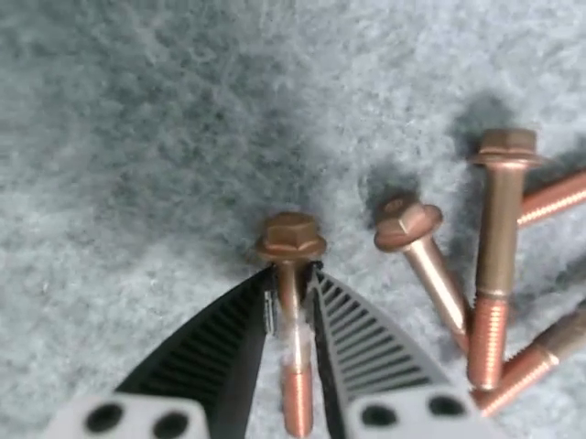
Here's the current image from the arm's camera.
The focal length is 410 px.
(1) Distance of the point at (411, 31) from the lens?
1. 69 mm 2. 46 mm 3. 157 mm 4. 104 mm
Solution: 4
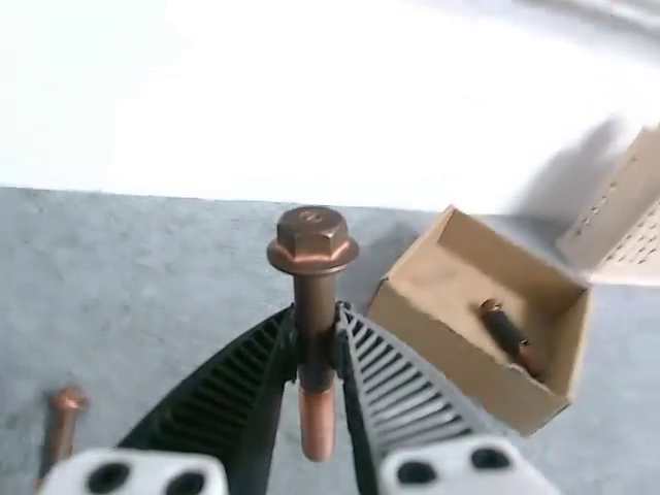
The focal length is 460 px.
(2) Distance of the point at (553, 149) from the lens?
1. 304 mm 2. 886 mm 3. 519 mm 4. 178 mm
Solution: 3
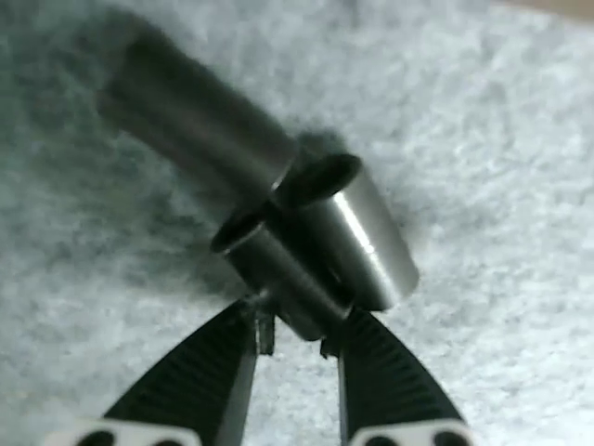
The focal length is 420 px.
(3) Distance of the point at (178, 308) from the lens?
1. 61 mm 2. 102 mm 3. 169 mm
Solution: 2
